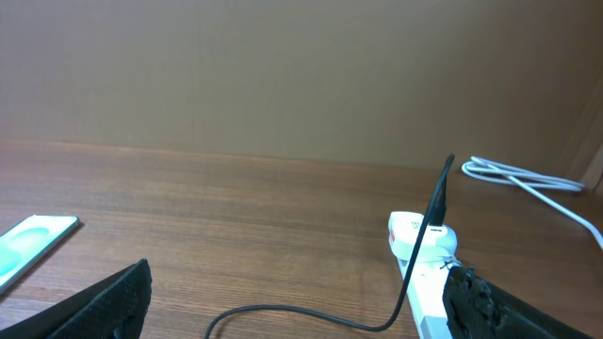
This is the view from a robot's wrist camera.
Q1. The phone sits on which side of the fingers, left or right? Reply in plain English.
A1. left

Q2. find the forward offset of the phone from the fingertips along the tool axis
Reply in plain English.
A2. Around 221 mm to go.

